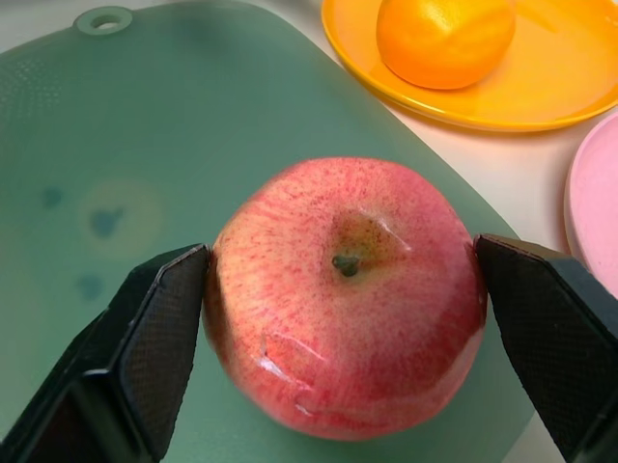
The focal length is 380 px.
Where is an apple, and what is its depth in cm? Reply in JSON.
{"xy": [346, 293], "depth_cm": 8.3}
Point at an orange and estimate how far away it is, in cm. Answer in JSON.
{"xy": [438, 43], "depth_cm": 20.2}
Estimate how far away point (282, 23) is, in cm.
26.0
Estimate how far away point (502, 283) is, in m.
0.085
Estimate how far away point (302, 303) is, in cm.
8.0
